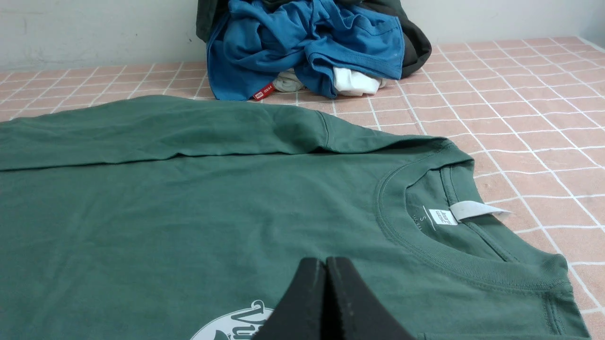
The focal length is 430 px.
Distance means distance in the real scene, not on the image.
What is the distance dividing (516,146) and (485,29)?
363mm

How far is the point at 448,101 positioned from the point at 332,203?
0.843ft

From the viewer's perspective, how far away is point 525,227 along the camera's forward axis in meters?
0.35

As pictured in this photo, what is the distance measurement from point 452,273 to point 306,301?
0.808 ft

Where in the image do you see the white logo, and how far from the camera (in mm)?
[236,324], 283 mm

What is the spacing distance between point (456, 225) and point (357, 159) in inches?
4.97

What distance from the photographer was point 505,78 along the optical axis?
0.60 metres

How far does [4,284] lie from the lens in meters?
0.33

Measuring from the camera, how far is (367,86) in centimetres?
56.5

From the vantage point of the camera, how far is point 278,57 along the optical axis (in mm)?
551

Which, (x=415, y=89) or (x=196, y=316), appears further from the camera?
(x=415, y=89)

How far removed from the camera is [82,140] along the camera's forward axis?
48.4 centimetres

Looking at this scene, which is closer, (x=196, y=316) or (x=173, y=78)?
(x=196, y=316)

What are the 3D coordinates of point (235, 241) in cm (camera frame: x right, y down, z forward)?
(-6.2, 5.2, 35.2)

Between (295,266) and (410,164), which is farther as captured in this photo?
(410,164)

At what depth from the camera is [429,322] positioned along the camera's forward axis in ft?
0.91

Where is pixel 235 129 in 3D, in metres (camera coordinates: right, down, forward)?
(-0.084, -0.053, 0.474)

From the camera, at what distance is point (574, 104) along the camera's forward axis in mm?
525
